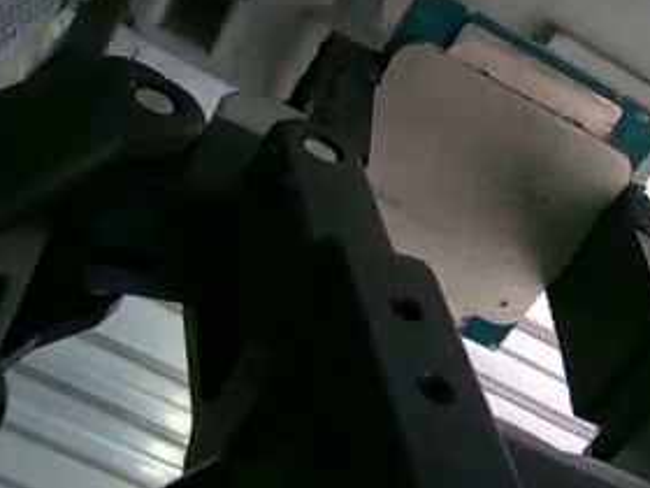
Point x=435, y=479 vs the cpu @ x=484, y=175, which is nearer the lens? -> point x=435, y=479
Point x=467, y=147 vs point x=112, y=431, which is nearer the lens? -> point x=467, y=147
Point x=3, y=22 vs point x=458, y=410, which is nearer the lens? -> point x=458, y=410
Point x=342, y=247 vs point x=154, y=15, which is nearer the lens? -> point x=342, y=247
